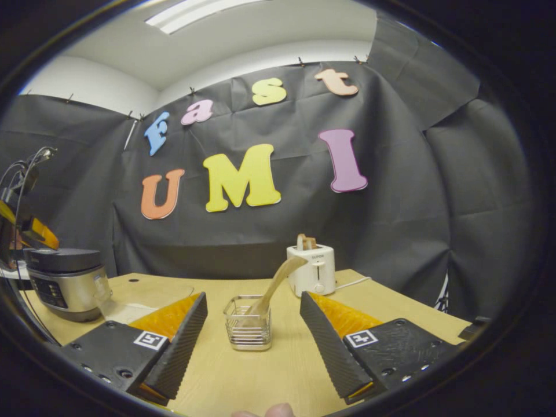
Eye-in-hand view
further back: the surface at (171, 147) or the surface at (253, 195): the surface at (171, 147)
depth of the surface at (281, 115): 0.858 m
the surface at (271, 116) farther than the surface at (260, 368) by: 0.666 m
